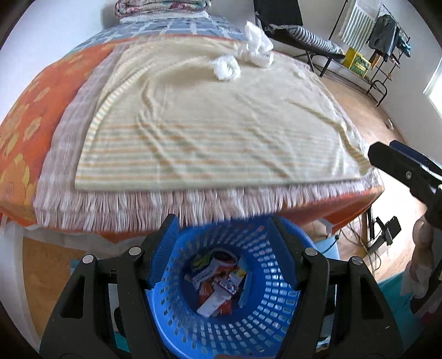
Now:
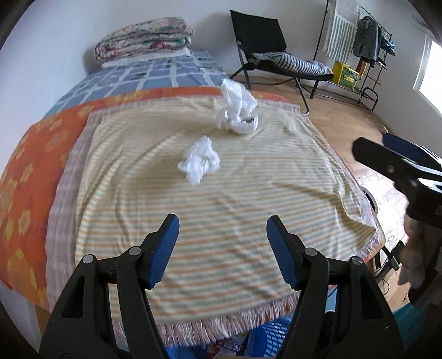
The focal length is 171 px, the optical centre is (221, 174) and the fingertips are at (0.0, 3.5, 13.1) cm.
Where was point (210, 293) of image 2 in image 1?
[229, 159]
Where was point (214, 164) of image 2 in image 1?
[236, 72]
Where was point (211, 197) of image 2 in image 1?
[233, 92]
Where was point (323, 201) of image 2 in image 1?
[328, 125]
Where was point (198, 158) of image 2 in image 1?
[224, 63]
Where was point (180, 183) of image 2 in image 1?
[205, 82]
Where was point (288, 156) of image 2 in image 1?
[297, 88]
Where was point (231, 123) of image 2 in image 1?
[250, 54]
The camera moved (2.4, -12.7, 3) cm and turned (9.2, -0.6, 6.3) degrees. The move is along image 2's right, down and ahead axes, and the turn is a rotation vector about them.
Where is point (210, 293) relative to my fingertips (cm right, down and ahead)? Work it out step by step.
Match in image 1: (229, 159)
Lens distortion: too large to triangulate
Depth by eye ≈ 16.7 cm
Right of the camera ≈ -1.3 cm
Down from the camera ≈ 14.2 cm
From the fingertips = (right, down, depth) - fingertips = (-1.3, 14.2, 16.7) - (0.0, 3.5, 13.1) = (-1.3, 10.7, 3.6) cm
Between the fingers? no
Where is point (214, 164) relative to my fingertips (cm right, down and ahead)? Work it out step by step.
Match in image 1: (236, 72)
Lens distortion: too large to triangulate
Depth by eye ≈ 27.0 cm
Right of the camera = (x - centre x) * depth / focal length = (214 - 221) * 27.0 / 171 = -1.1 cm
Down from the camera = (y - centre y) * depth / focal length = (164 - 174) * 27.0 / 171 = -1.6 cm
From the fingertips = (right, down, depth) - fingertips = (-1.1, -1.6, 27.0) - (0.0, 3.5, 13.1) = (-1.1, -5.1, 13.9) cm
Between the fingers? no
